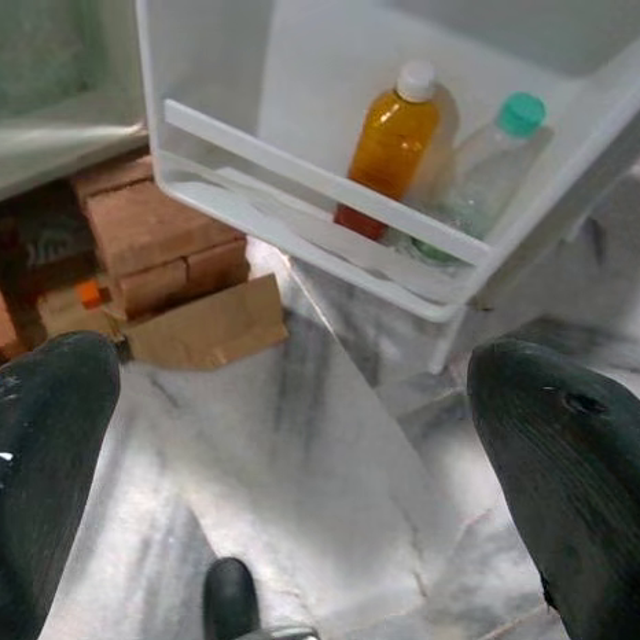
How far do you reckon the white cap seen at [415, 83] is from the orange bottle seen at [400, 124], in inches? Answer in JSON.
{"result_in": 1.3}
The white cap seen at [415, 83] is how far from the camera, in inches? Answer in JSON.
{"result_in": 17.1}
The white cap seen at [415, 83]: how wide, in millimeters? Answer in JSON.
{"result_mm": 28}
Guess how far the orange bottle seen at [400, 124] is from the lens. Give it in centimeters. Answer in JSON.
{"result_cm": 45.5}
